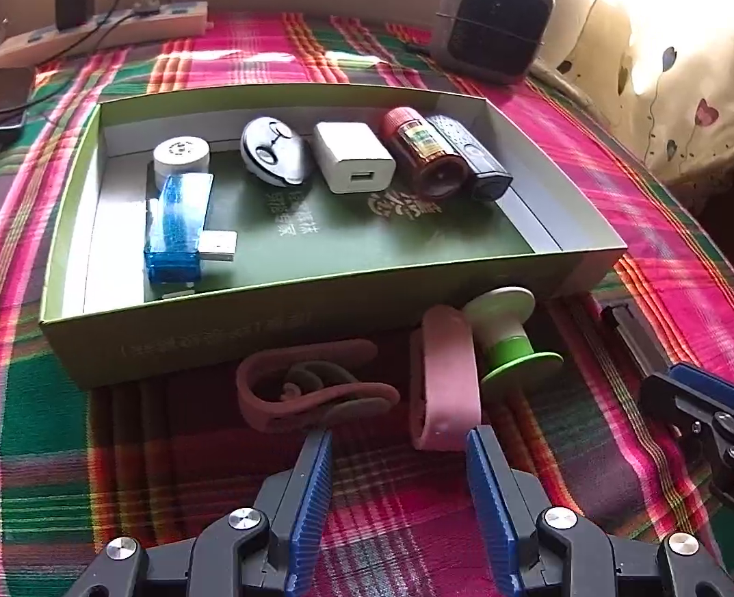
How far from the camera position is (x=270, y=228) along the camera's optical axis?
0.582 feet

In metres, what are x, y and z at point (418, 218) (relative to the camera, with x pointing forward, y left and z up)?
(0.204, -0.025, 0.039)

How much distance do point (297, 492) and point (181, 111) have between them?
0.196 m

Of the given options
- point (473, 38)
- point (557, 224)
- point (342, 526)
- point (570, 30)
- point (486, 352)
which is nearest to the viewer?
point (342, 526)

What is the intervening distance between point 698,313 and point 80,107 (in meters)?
0.451

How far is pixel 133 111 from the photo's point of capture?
181 mm

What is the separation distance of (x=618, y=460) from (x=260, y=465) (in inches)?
5.42

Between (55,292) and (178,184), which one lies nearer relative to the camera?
(55,292)

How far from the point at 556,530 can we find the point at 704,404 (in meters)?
0.121

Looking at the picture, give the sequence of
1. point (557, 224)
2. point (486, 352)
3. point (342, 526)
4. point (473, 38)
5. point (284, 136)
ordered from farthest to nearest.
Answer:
point (473, 38)
point (557, 224)
point (284, 136)
point (486, 352)
point (342, 526)

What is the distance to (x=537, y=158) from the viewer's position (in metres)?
0.224

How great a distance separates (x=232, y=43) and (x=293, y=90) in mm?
203

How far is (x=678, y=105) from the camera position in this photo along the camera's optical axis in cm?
46.1

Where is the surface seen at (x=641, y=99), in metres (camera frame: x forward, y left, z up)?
(0.482, -0.401, 0.309)

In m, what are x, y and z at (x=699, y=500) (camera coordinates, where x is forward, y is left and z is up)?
(0.132, -0.152, -0.091)

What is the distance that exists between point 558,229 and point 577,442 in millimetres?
125

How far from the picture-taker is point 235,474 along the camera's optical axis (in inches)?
4.44

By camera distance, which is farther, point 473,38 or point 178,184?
point 473,38

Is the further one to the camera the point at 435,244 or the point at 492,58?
the point at 492,58

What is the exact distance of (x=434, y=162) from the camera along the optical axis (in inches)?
7.66

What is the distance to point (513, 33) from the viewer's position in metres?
0.356

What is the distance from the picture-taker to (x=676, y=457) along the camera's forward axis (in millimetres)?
145

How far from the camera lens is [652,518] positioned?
12.5cm
